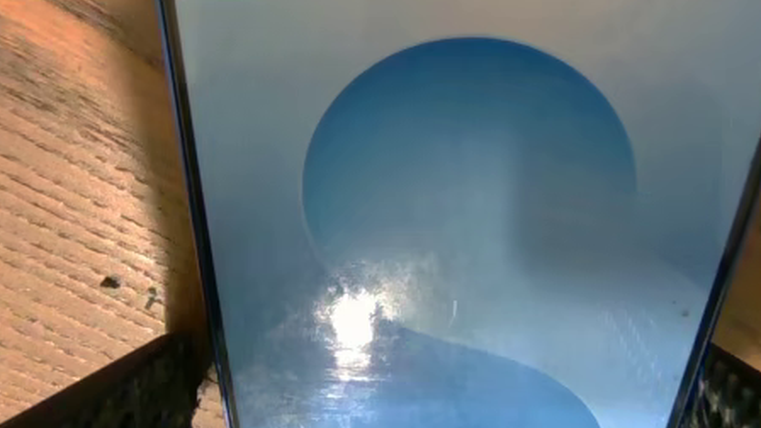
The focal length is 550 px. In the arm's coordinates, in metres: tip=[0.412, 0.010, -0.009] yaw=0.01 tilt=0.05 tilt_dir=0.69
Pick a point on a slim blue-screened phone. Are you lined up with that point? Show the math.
Slim blue-screened phone: pixel (467, 121)
Spot straight below the gripper: (431, 367)
Offset right in the image ≈ 0.004 m
Offset up in the image ≈ 0.047 m
Image right, in the arm's axes = (cos(yaw), sin(yaw)) = (cos(0.01), sin(0.01)) = (1.000, 0.010)
Image up, in the arm's axes = (-sin(yaw), cos(yaw)) = (-0.010, 1.000)
Move = offset right * image right + offset up * image up = 0.004 * (1.000, 0.010) + 0.047 * (-0.010, 1.000) = (0.004, 0.047) m
Goal = tip + move = (0.412, 0.010) + (0.004, 0.047) = (0.416, 0.057) m
Length of the move = sqrt(0.004^2 + 0.047^2) = 0.047 m
Lined up (within 0.02 m)? 0.047 >= 0.02, so no
